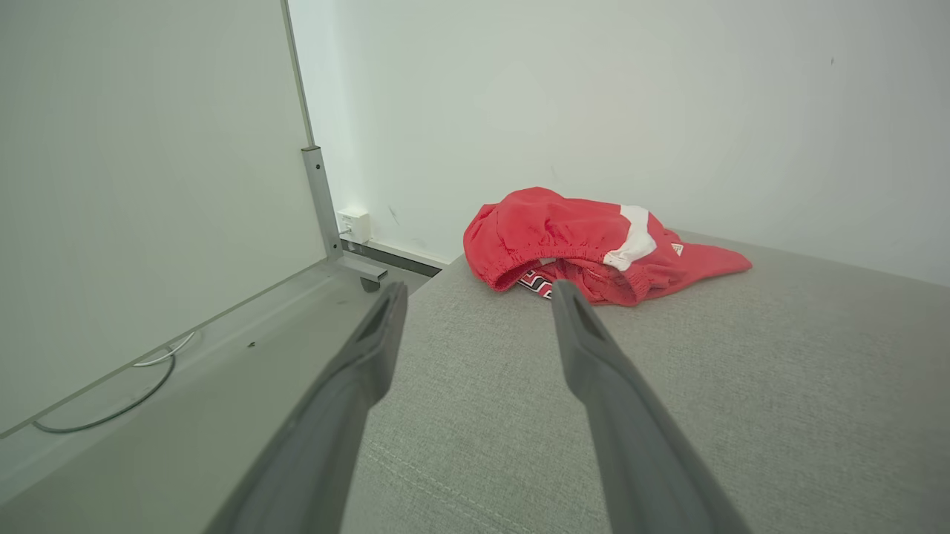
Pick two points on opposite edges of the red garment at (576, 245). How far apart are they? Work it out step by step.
Physical size ~ 32.1 cm
Edge pixels: (465, 232), (750, 267)
Size in pixels = sqrt((750 - 465)**2 + (267 - 232)**2) = 287 px
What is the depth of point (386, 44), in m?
0.78
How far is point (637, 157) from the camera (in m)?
0.65
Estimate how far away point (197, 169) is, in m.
0.65
